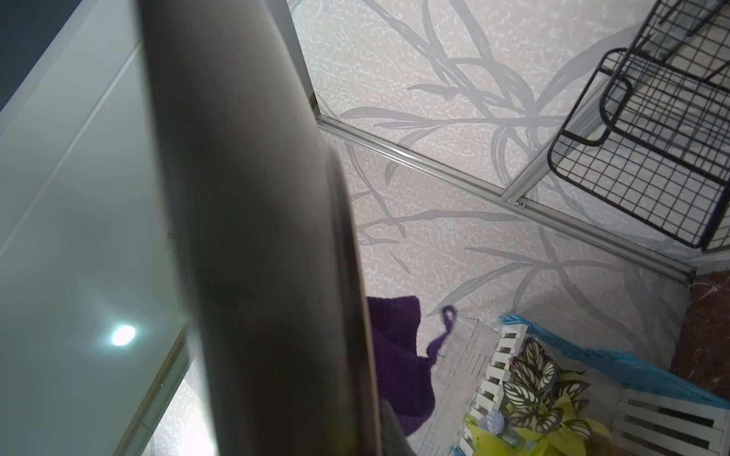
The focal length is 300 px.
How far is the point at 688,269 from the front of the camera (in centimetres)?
69.6

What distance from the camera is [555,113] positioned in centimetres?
53.8

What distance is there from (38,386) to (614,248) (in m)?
2.432

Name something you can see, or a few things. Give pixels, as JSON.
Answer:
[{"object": "cloth", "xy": [393, 364]}, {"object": "black rack", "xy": [670, 143]}]

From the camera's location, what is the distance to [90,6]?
1.166 metres

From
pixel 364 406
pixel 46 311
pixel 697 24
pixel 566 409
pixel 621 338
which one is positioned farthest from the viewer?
pixel 46 311

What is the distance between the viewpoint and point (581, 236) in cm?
75.6

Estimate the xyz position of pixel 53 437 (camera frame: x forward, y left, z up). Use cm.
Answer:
(157.0, 177.1, -111.1)

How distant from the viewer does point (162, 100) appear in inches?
1.83

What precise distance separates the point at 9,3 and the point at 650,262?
8.200ft

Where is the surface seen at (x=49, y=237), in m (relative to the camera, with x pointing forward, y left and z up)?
(1.253, 1.401, -0.041)

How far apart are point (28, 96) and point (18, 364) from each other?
44.85 inches

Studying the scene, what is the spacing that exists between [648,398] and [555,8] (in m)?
0.674

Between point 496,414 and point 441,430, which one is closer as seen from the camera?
point 496,414

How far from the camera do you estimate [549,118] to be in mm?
552

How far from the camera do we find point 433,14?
48.4 cm

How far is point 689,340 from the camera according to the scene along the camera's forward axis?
0.615 metres
